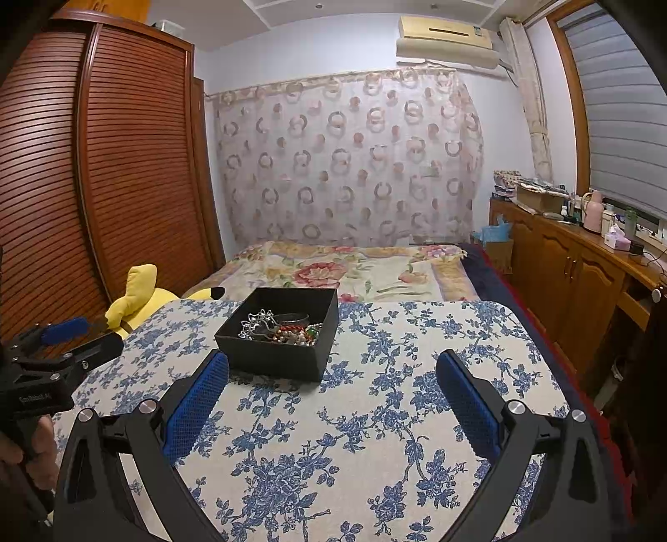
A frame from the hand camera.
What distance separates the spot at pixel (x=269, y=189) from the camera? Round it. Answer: About 212 centimetres
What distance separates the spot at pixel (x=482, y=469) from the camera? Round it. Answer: About 15 centimetres
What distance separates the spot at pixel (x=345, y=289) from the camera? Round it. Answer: About 108 centimetres
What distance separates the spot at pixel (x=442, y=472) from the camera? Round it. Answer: About 16 centimetres
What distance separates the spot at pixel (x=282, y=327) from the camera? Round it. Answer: About 33 centimetres
